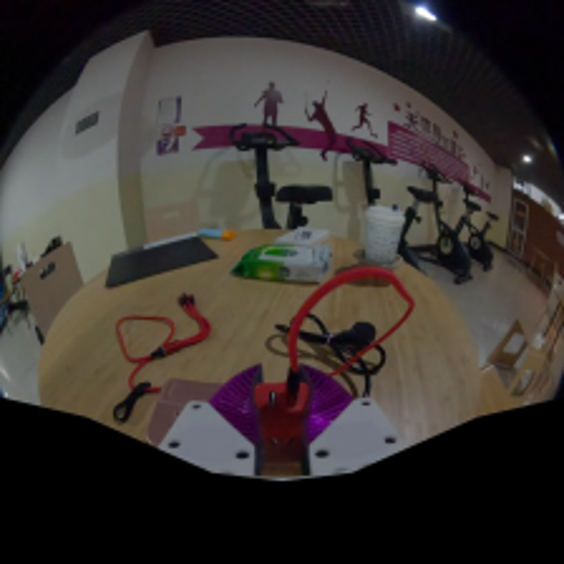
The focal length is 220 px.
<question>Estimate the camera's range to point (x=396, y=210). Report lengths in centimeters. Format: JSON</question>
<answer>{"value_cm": 38.9}</answer>
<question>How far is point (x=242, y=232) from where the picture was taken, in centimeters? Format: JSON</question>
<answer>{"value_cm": 77.3}</answer>
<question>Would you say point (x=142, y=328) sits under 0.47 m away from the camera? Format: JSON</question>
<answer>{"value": true}</answer>
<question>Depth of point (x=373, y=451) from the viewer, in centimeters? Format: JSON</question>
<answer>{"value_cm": 6.5}</answer>
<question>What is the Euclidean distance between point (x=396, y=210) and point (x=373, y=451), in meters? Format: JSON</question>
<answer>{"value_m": 0.436}</answer>
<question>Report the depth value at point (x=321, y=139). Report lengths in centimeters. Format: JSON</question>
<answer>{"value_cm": 186.8}</answer>
